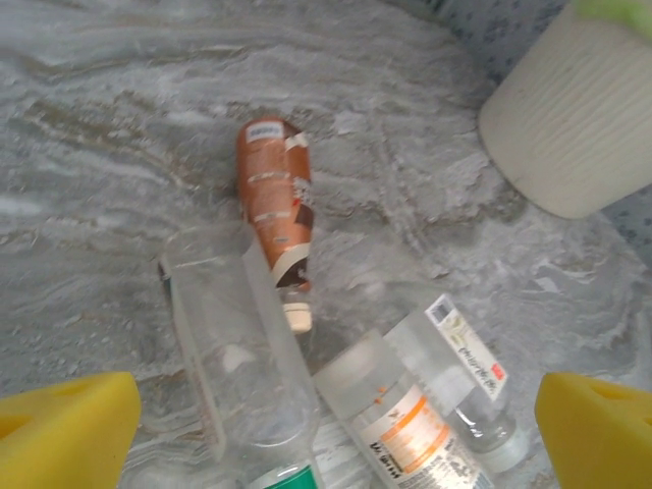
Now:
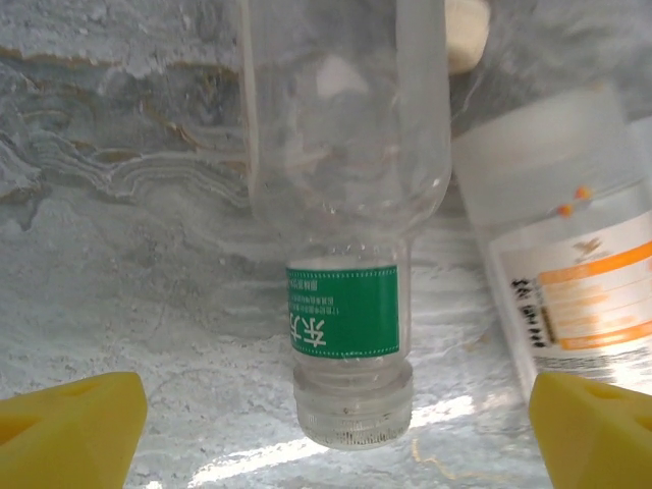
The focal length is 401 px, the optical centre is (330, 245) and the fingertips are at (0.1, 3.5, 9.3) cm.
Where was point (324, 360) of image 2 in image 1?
out of view
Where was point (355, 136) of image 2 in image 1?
[255, 388]
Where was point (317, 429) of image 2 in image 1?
out of view
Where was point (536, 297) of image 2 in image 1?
[384, 450]
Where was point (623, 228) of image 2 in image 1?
[405, 399]
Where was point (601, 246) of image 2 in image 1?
[400, 412]
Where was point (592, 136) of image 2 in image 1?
[375, 358]
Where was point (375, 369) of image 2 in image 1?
out of view
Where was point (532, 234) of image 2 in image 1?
[368, 417]
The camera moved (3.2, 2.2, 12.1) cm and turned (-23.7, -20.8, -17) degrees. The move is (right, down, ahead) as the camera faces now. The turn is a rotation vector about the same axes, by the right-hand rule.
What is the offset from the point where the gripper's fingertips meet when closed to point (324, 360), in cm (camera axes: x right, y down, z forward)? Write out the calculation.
Match in image 1: out of view, so can't triangulate
Depth by eye ≈ 12.1 cm
Right of the camera = (x - centre x) * depth / focal length = (324 - 330) * 12.1 / 401 = -0.2 cm
Down from the camera = (y - centre y) * depth / focal length = (360 - 245) * 12.1 / 401 = 3.5 cm
Offset = (right, down, depth) - fingertips = (-0.2, 3.5, 12.1) - (0.1, 3.5, 9.3) = (-0.3, 0.0, 2.8) cm
Is that point where the fingertips would close? no
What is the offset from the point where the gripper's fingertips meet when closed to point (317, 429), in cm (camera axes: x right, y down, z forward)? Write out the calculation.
Match in image 1: out of view, so can't triangulate
Depth by eye ≈ 12.3 cm
Right of the camera = (x - centre x) * depth / focal length = (317 - 330) * 12.3 / 401 = -0.4 cm
Down from the camera = (y - centre y) * depth / focal length = (429 - 245) * 12.3 / 401 = 5.6 cm
Offset = (right, down, depth) - fingertips = (-0.4, 5.6, 12.3) - (0.1, 3.5, 9.3) = (-0.5, 2.1, 3.0) cm
Is that point where the fingertips would close? no
